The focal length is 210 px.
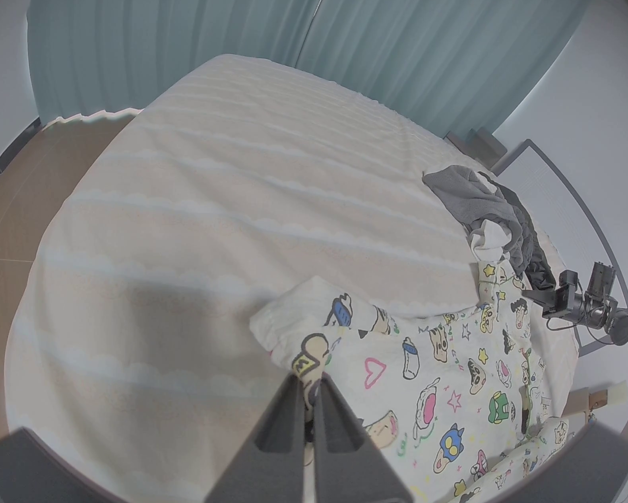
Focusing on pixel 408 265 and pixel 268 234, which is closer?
pixel 268 234

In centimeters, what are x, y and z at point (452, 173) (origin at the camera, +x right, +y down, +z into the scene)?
(31.6, -18.2, 40.8)

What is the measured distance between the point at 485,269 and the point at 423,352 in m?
0.264

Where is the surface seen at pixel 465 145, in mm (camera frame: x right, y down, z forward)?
(1340, -959, 1474)

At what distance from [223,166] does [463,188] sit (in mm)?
488

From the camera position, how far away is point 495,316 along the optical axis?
26.9 centimetres

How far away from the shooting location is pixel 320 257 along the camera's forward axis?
0.691 ft

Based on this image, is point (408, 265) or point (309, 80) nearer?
point (408, 265)

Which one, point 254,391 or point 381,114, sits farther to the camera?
point 381,114

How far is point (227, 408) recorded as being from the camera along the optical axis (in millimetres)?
110

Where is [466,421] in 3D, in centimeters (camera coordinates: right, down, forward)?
(17.8, 19.1, 15.7)

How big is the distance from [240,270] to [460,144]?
2.008 metres

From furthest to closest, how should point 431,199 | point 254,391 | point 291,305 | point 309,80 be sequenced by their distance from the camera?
point 309,80, point 431,199, point 254,391, point 291,305

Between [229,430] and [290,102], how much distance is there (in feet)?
1.922

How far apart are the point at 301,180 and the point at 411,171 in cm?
33.1

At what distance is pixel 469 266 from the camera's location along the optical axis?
0.334m

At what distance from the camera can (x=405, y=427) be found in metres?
0.125

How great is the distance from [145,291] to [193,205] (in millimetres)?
98

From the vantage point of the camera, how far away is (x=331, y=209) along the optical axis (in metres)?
0.259

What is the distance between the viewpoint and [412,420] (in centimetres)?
13.1

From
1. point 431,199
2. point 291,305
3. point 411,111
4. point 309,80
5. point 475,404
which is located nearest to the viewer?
point 291,305

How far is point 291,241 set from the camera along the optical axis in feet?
0.683

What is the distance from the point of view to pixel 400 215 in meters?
0.320
